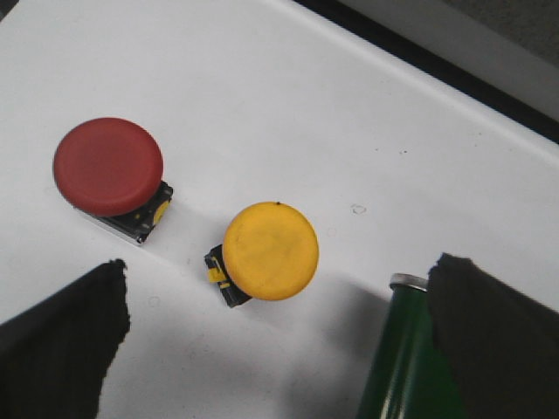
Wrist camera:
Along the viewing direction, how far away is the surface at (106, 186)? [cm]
That's 15.7 cm.
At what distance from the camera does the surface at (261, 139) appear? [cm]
I'd say 25.8 cm.
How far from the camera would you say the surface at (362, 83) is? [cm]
That's 28.7 cm.
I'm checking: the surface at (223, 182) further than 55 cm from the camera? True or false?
false
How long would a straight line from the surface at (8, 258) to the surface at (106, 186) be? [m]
It's about 0.091 m.
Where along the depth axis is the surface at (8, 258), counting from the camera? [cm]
Its depth is about 20.8 cm.
